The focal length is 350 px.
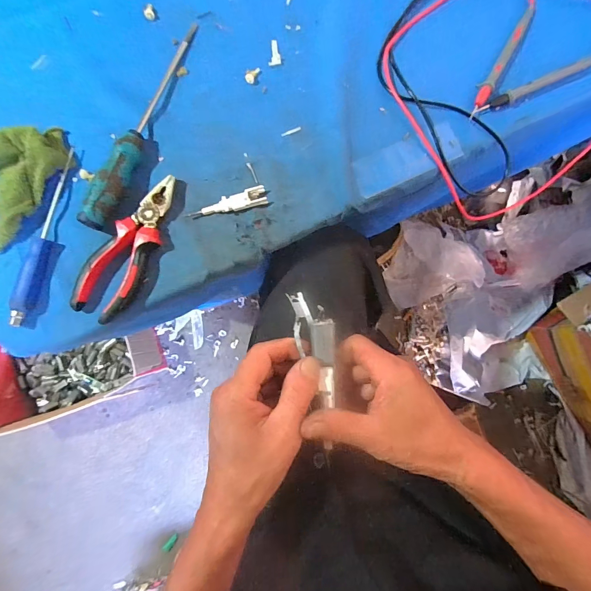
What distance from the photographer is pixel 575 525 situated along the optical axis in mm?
262

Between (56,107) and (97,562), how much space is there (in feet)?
3.731

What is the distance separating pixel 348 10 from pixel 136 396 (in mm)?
973

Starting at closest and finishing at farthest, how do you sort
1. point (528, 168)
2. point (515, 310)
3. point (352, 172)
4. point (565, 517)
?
point (565, 517) < point (352, 172) < point (528, 168) < point (515, 310)

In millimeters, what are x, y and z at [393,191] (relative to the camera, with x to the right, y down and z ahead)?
(104, -110, 373)

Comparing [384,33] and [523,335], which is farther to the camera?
[523,335]

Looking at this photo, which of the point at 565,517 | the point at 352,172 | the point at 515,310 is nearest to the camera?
the point at 565,517

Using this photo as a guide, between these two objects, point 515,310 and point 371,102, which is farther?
point 515,310

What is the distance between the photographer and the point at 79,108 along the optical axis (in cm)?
39.1

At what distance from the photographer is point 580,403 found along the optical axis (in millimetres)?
822

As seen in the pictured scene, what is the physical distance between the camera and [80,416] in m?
0.968

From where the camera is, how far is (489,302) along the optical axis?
0.904 m

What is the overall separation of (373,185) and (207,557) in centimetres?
35.1

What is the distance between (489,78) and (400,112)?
98 mm

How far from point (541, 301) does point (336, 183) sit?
2.613 feet

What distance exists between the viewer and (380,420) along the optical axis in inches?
10.72

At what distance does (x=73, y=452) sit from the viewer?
0.986 m

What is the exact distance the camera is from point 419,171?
14.39 inches

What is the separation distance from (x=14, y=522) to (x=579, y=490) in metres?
1.478

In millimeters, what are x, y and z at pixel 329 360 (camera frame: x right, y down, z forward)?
(28, 54, 295)

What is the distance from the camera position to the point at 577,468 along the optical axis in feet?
2.889

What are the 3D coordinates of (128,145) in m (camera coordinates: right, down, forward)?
(-0.169, -0.152, 0.357)

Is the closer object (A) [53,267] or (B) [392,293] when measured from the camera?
(A) [53,267]
